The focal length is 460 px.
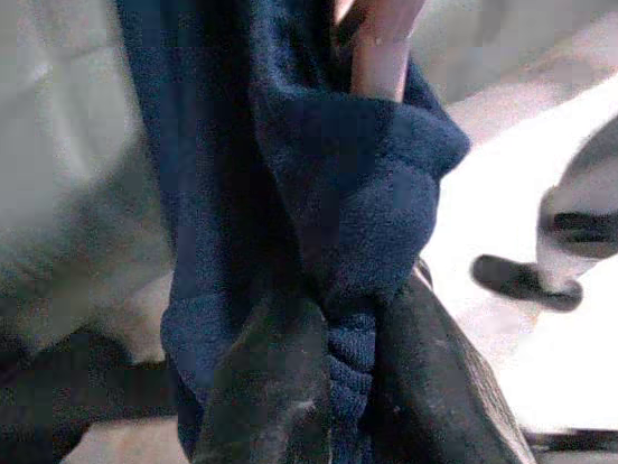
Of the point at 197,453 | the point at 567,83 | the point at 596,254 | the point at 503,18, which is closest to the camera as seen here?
the point at 197,453

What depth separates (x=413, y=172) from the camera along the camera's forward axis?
63 millimetres

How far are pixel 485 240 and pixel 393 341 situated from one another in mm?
775

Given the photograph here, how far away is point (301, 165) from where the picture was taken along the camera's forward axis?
68 mm

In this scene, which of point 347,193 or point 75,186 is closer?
point 347,193

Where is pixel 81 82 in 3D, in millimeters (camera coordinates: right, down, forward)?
(-273, -179, 549)

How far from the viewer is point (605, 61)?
0.86 m

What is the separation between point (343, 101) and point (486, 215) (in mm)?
800

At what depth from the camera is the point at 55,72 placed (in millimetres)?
566

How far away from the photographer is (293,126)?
0.07 meters

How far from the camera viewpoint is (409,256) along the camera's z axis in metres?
0.07

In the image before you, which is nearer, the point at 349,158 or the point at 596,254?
the point at 349,158

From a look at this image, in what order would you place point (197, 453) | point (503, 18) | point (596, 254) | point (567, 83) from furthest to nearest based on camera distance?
point (567, 83) > point (503, 18) > point (596, 254) > point (197, 453)

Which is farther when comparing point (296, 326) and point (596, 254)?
point (596, 254)

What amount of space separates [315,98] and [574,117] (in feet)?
3.14

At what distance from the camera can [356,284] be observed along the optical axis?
66 mm

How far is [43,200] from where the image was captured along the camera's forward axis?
0.52m

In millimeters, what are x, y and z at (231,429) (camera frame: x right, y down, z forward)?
(-10, 24, 55)

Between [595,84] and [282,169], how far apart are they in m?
1.00

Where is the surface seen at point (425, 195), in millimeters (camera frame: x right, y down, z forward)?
(16, -5, 64)

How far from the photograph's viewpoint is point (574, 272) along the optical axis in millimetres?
535
